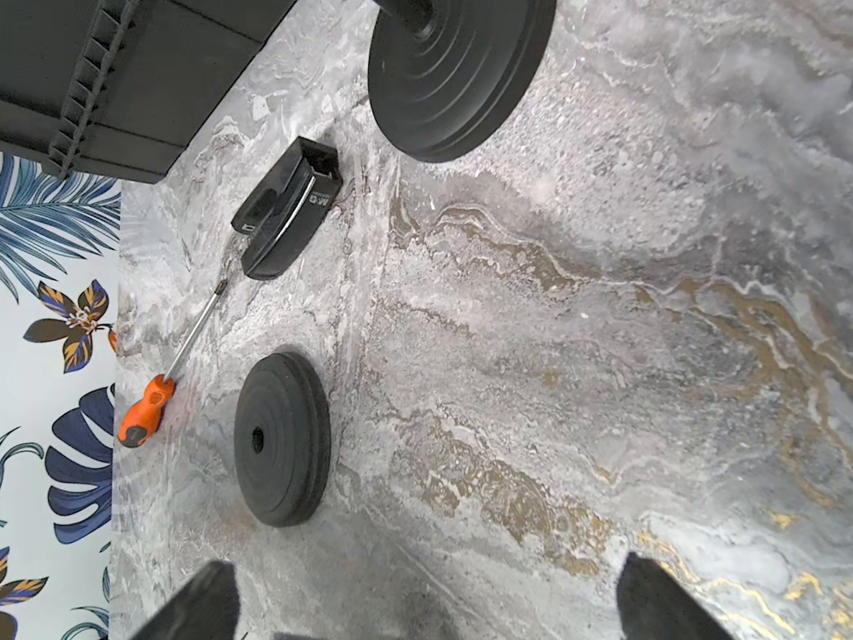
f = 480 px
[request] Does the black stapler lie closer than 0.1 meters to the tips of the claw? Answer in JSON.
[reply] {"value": false}
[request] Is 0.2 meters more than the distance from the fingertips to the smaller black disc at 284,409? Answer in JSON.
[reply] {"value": false}
